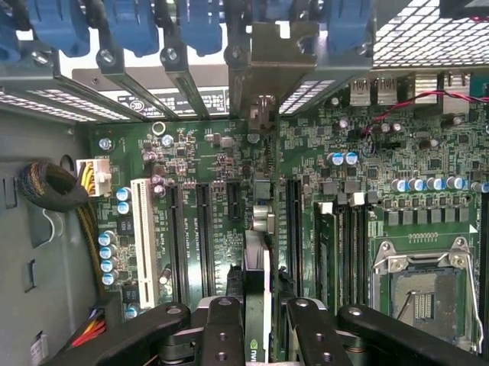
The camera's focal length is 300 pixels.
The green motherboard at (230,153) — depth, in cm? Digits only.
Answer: 20.7
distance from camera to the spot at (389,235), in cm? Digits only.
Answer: 21.6
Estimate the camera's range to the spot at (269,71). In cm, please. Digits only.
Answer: 10.3
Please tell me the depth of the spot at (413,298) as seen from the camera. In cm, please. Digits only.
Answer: 22.0
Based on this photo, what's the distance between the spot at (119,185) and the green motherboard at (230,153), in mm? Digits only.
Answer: 79
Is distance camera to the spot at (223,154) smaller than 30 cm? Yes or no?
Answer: yes
